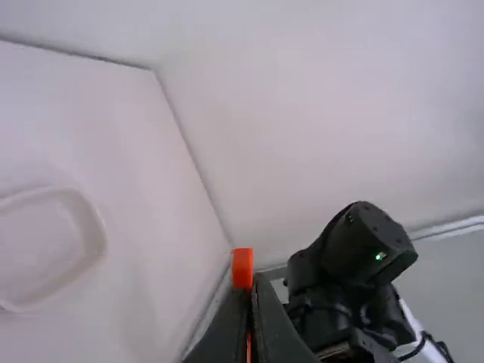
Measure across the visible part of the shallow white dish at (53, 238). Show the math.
True size ≈ 15.7 cm
Edge pixels: (52, 187), (52, 296)
Size in pixels = 296 - 187 = 109 px
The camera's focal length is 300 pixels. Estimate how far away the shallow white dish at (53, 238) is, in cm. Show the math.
Distance = focal length × true size / size in pixels = 300 × 15.7 / 109 = 43.2 cm
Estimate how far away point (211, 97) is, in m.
0.948
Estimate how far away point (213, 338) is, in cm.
5.8
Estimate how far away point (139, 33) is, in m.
0.700
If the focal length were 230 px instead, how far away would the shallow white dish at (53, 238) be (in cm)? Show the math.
Distance = focal length × true size / size in pixels = 230 × 15.7 / 109 = 33.1 cm
